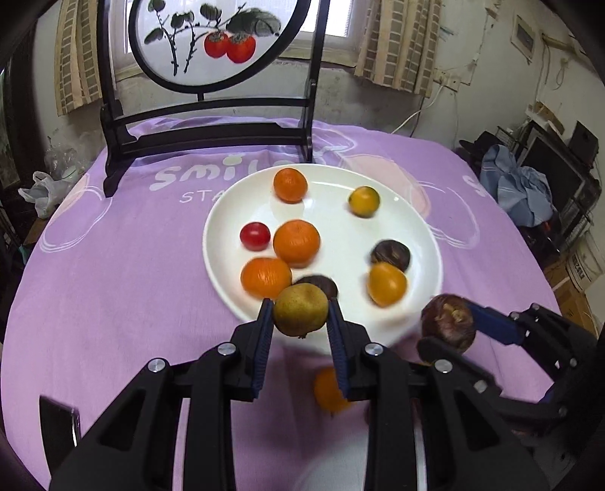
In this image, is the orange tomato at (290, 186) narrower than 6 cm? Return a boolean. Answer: True
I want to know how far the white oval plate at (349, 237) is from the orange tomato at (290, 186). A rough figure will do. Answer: roughly 9 cm
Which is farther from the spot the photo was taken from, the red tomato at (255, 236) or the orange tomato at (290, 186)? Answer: The orange tomato.
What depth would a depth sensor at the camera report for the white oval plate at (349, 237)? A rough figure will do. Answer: About 27 cm.
